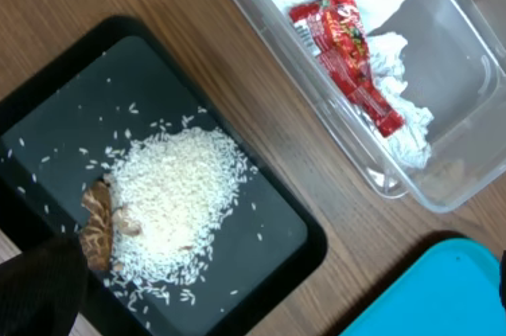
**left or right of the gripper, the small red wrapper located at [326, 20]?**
right

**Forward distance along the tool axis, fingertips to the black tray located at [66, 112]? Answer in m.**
0.262 metres

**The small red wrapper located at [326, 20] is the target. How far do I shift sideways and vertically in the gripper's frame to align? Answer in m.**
right 0.025 metres; down 0.029 metres

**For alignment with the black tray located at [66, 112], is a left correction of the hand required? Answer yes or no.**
yes

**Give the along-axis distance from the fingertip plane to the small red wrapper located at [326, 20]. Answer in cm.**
30.2 centimetres

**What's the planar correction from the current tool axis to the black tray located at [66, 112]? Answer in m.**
left 0.198 metres; down 0.098 metres

